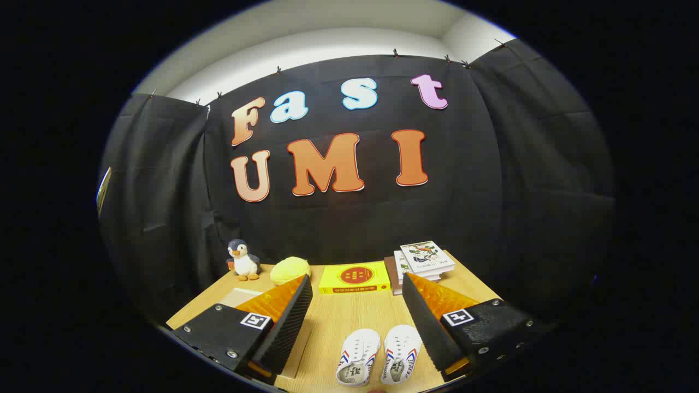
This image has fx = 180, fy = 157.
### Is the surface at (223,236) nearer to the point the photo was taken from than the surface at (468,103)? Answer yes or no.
no

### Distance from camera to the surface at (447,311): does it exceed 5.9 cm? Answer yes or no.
yes

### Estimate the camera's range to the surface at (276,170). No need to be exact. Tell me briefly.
Roughly 87 cm from the viewpoint.

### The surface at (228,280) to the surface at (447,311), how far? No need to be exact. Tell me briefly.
It's about 92 cm.

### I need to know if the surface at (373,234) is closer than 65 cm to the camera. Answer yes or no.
no

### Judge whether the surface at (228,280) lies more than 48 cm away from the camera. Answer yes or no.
yes

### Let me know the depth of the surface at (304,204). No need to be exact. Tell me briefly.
It's roughly 89 cm from the lens.

